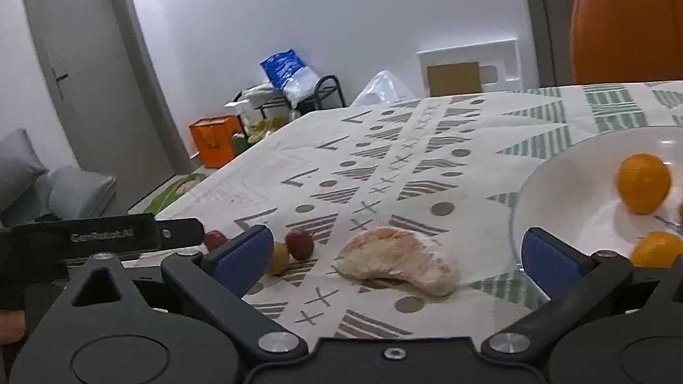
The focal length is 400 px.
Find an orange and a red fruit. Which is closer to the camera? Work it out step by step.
Orange: pixel (643, 180), depth ≈ 21.8 cm
Red fruit: pixel (300, 242), depth ≈ 29.0 cm
Comparison: 21.8 < 29.0
Answer: orange
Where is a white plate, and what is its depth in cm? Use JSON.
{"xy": [569, 197], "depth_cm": 24.6}
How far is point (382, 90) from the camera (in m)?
1.745
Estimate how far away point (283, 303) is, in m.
0.250
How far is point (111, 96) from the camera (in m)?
2.190
